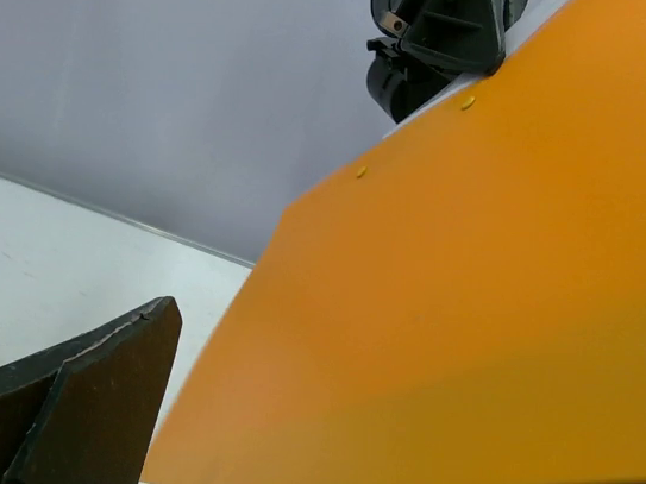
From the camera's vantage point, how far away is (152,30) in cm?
70.0

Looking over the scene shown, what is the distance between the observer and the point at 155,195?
0.829 meters

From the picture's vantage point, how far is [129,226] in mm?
756

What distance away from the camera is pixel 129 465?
0.111 m

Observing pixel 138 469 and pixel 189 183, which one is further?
pixel 189 183

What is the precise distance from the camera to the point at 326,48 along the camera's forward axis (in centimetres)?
72.7

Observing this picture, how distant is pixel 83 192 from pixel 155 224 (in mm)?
131

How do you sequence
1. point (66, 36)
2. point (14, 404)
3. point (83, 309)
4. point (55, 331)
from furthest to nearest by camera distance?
point (66, 36) → point (83, 309) → point (55, 331) → point (14, 404)

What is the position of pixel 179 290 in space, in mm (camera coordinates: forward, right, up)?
(693, -215, -73)

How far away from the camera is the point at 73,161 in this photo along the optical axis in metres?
0.787

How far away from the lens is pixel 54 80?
2.373ft

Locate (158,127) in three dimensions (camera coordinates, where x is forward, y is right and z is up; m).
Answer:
(0.771, -0.270, 0.188)

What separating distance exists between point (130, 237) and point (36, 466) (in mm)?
712

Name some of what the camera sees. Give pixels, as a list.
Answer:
- folder [483, 322]

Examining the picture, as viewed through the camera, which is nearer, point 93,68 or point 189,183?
point 93,68

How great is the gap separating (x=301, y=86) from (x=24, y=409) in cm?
73.6

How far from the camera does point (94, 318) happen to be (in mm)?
579

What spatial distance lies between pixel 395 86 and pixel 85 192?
2.071 feet
